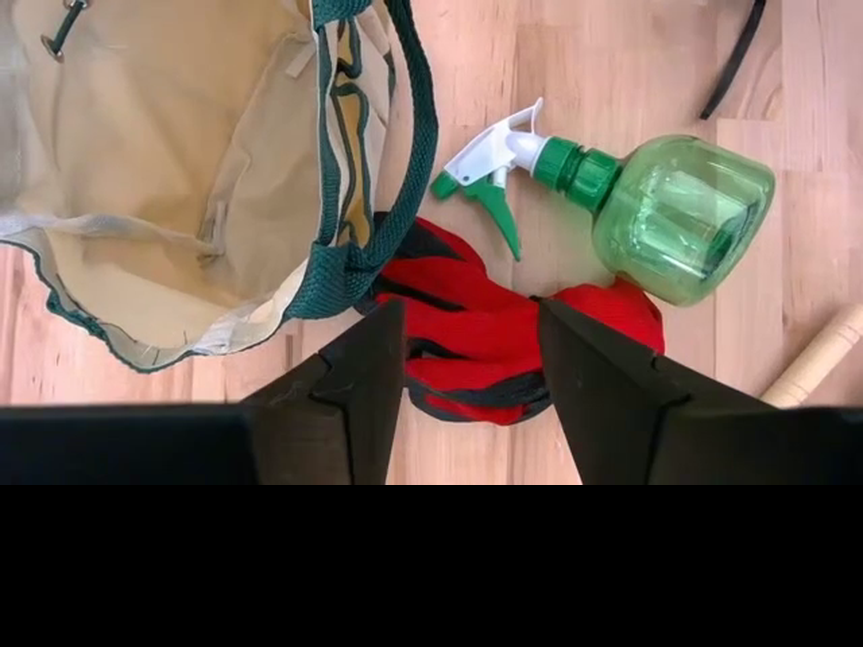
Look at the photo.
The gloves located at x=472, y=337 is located 124 mm from the end effector's fingertips.
